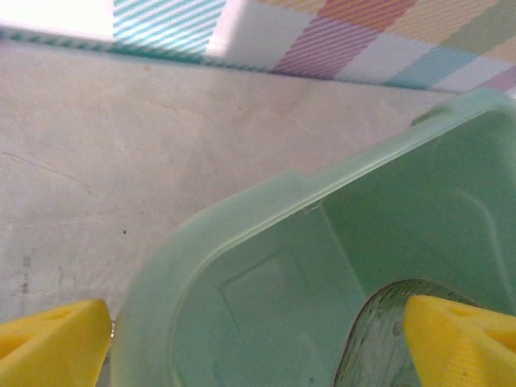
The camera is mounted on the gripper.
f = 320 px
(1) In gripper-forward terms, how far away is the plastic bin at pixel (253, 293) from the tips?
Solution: 154 mm
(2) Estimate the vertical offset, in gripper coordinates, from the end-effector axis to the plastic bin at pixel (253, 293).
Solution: down by 138 mm
